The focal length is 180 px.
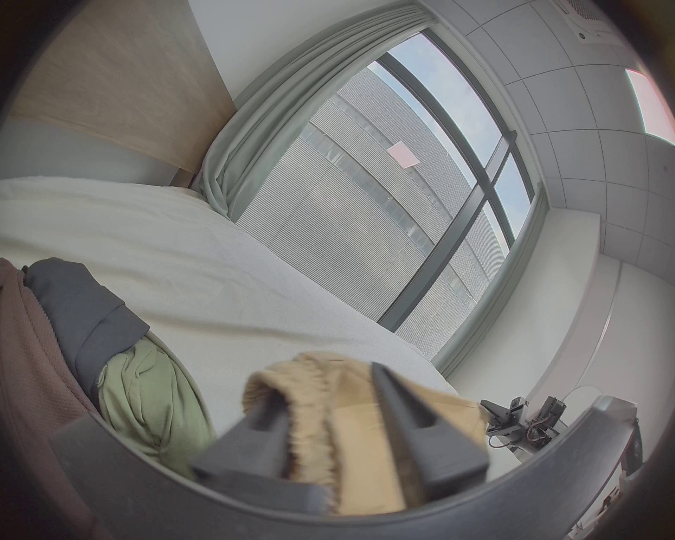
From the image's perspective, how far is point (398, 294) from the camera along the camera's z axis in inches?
55.55

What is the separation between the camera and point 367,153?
3.370ft

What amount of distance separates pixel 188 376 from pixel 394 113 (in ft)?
5.09

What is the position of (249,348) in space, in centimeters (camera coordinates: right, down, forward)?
(-14.3, 12.8, 26.7)

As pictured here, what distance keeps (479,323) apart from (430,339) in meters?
0.56

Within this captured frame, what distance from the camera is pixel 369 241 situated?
1.22 metres

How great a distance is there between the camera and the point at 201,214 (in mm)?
594

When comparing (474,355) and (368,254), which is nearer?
(368,254)

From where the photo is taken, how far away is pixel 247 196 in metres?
0.86

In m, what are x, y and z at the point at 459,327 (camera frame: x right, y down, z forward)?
(1.166, 0.547, 1.492)

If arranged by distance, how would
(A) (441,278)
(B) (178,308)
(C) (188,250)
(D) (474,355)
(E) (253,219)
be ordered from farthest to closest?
(D) (474,355) > (A) (441,278) > (E) (253,219) > (C) (188,250) > (B) (178,308)

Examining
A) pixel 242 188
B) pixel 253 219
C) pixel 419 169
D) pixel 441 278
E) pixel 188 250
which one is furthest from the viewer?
pixel 441 278

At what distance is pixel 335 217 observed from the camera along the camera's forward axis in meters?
1.11

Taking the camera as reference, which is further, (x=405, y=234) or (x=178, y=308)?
(x=405, y=234)

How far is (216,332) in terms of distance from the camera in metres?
0.24

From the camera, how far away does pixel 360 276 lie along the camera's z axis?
4.178 ft

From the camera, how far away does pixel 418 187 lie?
3.920 ft

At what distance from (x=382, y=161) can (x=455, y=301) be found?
128.5cm

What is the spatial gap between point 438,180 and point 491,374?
6.150 ft

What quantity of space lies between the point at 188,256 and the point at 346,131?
43.08 inches

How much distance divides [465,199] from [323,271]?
4.609 ft

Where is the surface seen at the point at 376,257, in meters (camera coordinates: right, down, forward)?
(0.277, -0.086, 1.271)

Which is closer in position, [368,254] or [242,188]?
[242,188]
